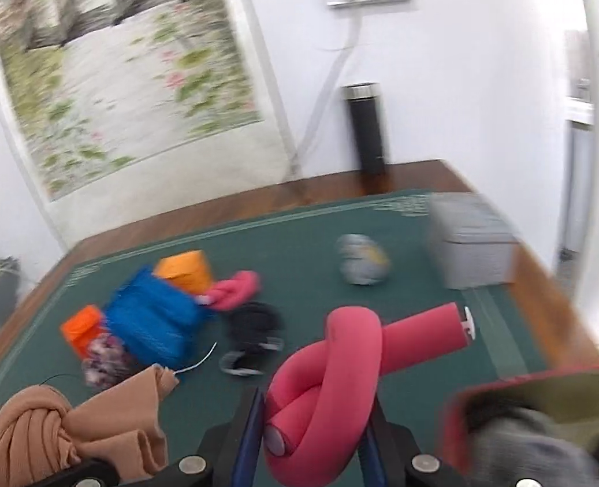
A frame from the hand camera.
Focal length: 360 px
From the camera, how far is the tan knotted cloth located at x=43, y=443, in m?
0.089 metres
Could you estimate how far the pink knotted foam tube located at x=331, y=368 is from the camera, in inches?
3.6 inches
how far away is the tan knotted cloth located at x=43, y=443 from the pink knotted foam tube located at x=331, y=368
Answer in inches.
4.3 inches
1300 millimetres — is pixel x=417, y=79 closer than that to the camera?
yes
